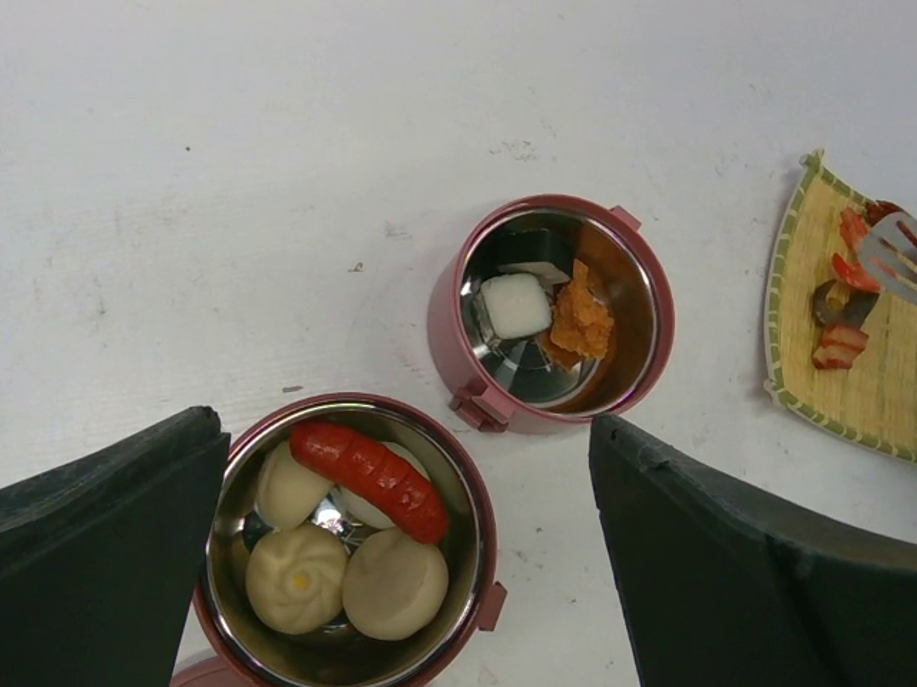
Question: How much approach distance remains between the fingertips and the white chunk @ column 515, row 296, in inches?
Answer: Close to 7.9 inches.

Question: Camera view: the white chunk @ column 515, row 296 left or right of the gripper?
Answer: Easy: right.

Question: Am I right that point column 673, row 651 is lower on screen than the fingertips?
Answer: Yes.

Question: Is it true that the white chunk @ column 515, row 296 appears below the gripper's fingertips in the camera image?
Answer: No.

